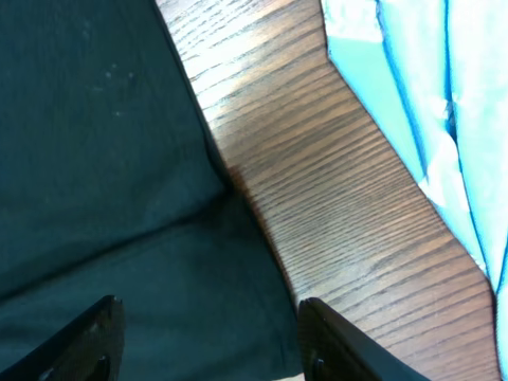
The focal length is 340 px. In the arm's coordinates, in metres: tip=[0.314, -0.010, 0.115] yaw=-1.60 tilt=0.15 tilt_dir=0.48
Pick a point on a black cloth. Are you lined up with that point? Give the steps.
Black cloth: pixel (56, 200)
Going straight down, the gripper lands at: (225, 187)
Gap right in the image ≈ -0.112 m
Gap up in the image ≈ -0.012 m
Image right, in the arm's axes = (cos(yaw), sin(yaw)) = (cos(-1.60), sin(-1.60)) = (-0.029, -1.000)
Image up, in the arm's axes = (-sin(yaw), cos(yaw)) = (1.000, -0.029)
Move = gap right × image right + gap up × image up = -0.112 × (-0.029, -1.000) + (-0.012) × (1.000, -0.029) = (-0.009, 0.112) m
Goal = tip + move = (0.314, -0.010) + (-0.009, 0.112) = (0.305, 0.102) m
Distance to move = √((-0.009)² + 0.112²) = 0.112 m
Lined up (within 0.02 m)? 0.112 ≥ 0.02, so no
